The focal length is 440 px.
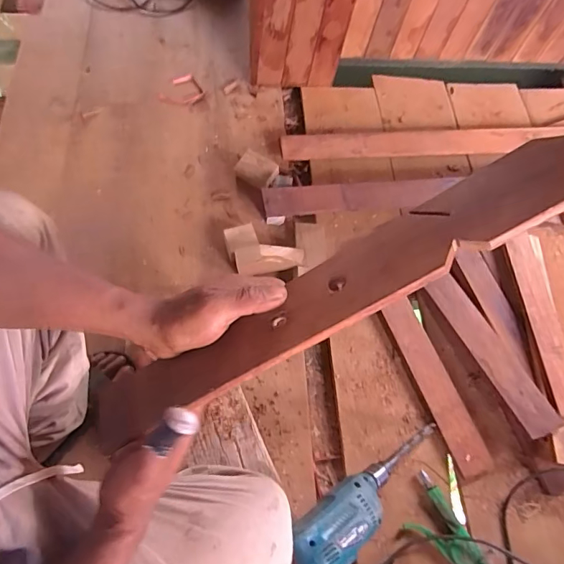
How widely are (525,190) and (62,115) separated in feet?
3.31

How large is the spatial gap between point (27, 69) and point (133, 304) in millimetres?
1054

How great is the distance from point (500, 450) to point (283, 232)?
0.58 m

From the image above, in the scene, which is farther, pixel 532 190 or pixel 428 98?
pixel 428 98

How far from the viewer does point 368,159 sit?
107.0 centimetres

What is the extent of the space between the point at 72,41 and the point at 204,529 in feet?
3.99

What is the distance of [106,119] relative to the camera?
99.2 centimetres

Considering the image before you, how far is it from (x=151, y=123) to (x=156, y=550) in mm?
919

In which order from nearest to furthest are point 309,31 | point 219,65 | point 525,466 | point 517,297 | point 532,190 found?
point 532,190 < point 525,466 < point 517,297 < point 309,31 < point 219,65

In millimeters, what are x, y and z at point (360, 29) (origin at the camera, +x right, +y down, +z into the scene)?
(190, -638, 1156)

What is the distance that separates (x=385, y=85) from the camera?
1182mm

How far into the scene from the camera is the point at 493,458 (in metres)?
0.81

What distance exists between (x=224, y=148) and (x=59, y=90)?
0.46 metres

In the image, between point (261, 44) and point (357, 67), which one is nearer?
point (261, 44)

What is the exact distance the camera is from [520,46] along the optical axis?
4.019ft

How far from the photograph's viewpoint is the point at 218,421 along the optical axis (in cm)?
64.6

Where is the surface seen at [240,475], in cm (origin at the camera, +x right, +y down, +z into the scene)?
(-5.5, 24.0, 53.5)

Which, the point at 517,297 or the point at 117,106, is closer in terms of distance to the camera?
the point at 517,297

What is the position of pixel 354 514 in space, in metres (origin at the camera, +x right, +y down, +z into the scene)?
(0.092, 0.308, 0.588)

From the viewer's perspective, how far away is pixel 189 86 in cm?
111.5

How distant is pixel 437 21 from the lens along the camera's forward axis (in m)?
1.13

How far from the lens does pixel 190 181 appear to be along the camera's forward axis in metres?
0.99

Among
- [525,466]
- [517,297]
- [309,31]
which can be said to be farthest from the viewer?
[309,31]
